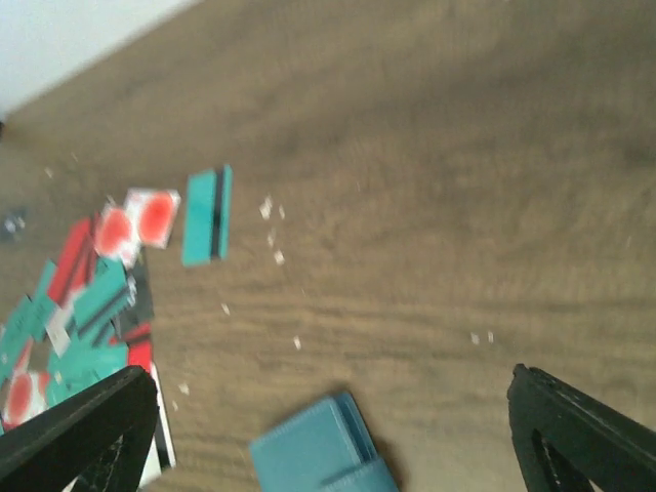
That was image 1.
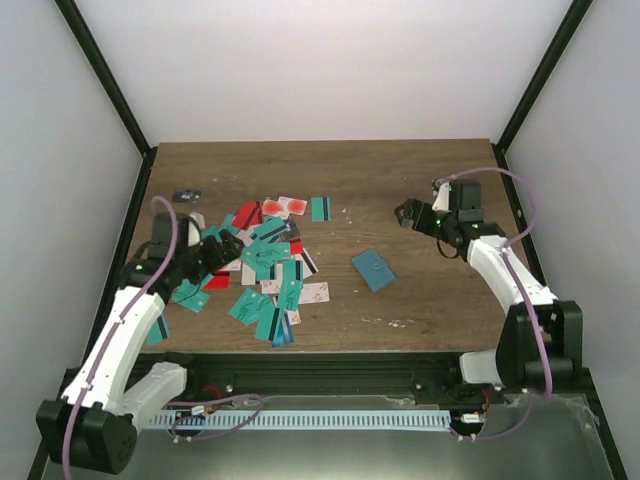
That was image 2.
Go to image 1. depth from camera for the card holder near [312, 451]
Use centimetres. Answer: 23.6 cm
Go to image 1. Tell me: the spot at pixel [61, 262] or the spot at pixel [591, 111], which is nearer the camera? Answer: the spot at pixel [591, 111]
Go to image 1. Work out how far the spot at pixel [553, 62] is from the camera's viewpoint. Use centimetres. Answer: 23.6 cm
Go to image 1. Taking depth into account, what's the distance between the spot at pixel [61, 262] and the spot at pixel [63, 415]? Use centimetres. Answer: 49.1 cm
